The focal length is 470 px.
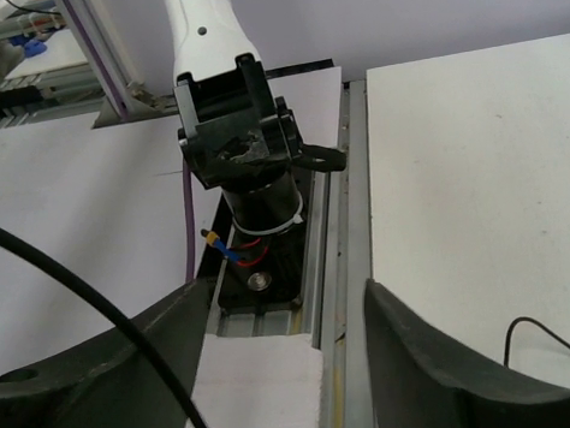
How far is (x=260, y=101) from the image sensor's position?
331mm

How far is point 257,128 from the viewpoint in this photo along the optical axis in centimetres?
33.2

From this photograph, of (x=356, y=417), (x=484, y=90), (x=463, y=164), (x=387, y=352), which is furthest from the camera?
(x=484, y=90)

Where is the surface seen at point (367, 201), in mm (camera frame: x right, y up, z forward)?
(78, 12, 445)

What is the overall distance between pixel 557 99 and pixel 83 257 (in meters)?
0.513

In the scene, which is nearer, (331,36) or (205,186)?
(205,186)

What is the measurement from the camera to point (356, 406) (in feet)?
0.967

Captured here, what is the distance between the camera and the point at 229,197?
39.6cm

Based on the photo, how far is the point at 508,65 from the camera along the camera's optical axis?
0.547 metres

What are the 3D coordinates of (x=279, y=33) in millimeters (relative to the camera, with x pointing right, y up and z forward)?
(-7, 240, 640)

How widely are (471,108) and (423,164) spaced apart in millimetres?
103

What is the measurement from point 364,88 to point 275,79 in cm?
12.8

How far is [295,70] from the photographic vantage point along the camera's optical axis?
67.2 cm

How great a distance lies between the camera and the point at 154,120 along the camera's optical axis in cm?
67.8

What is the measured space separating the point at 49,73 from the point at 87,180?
1.132 ft

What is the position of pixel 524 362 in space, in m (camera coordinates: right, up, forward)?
(0.151, -0.094, 0.284)

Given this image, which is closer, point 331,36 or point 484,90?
point 484,90

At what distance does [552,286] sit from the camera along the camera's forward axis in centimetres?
31.9

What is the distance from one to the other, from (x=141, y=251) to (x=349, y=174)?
223mm

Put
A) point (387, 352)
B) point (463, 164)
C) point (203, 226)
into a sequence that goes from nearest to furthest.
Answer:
point (387, 352) < point (463, 164) < point (203, 226)

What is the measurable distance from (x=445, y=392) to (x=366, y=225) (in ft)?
1.183

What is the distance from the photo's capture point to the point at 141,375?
0.295ft

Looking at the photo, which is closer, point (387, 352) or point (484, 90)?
point (387, 352)
